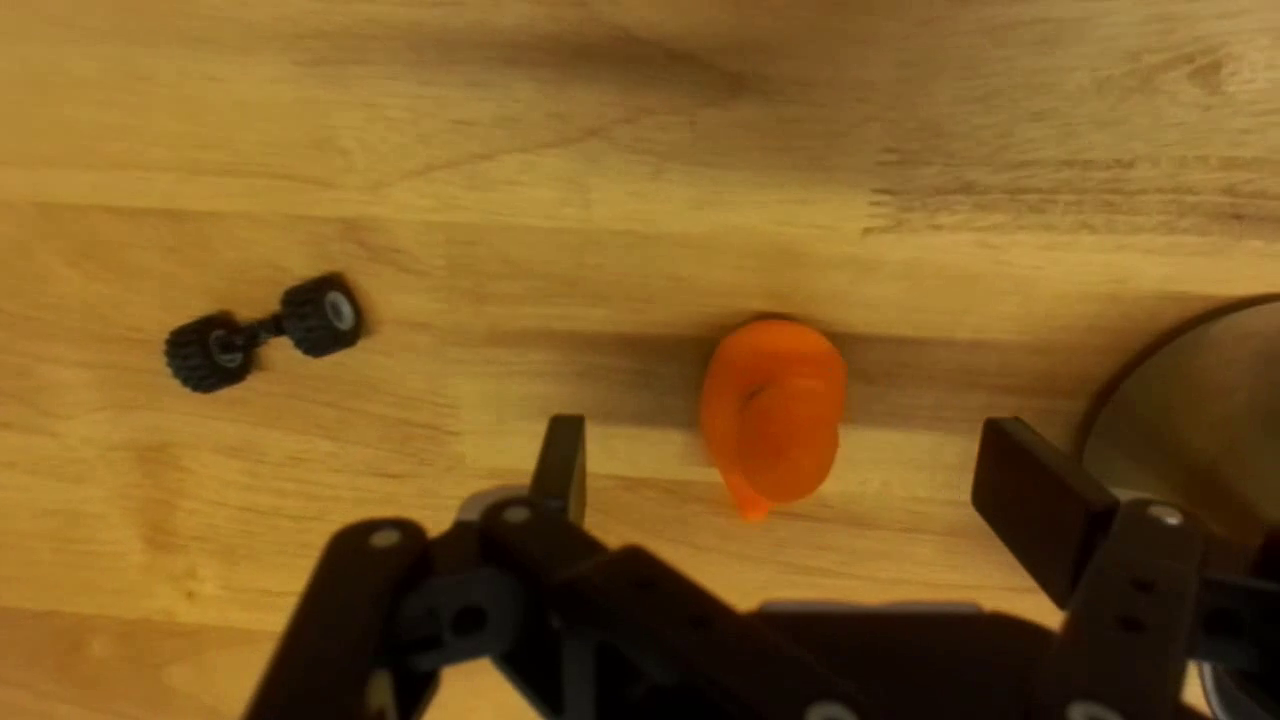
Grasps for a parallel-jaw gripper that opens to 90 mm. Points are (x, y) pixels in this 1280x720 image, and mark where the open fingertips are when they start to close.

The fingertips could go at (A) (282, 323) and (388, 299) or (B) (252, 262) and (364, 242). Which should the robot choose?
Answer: A

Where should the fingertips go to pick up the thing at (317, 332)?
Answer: [[331, 380], [334, 232]]

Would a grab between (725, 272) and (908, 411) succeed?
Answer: No

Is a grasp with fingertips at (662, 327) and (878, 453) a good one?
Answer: Yes

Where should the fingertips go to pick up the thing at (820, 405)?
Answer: [[660, 405], [869, 434]]

